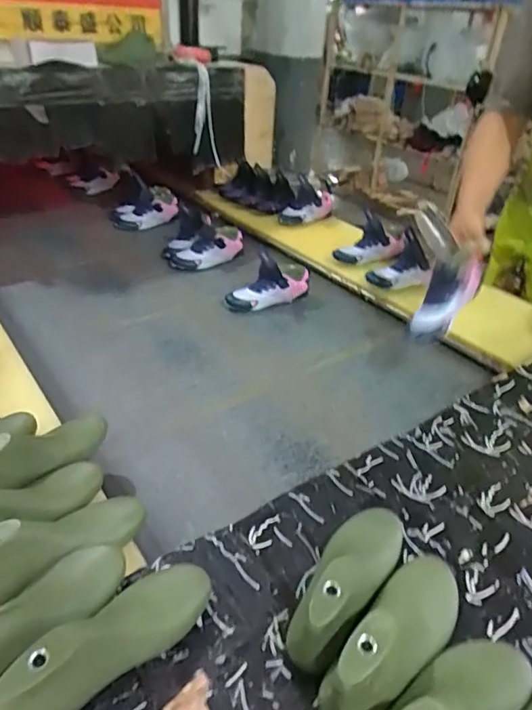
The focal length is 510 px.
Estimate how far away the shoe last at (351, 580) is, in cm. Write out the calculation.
Edge pixels: (392, 511), (291, 660)
Real size ≈ 19.0 cm
Size in pixels = √((392 − 291)² + (660 − 511)²) = 180 px
Distance = focal length × real size ÷ size in pixels = 510 × 19.0 ÷ 180 = 53.8 cm
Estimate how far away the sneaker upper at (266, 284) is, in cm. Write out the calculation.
Edge pixels: (225, 295), (306, 294)
Real size ≈ 19.2 cm
Size in pixels = √((306 − 225)² + (295 − 294)²) = 81 px
Distance = focal length × real size ÷ size in pixels = 510 × 19.2 ÷ 81 = 120.9 cm
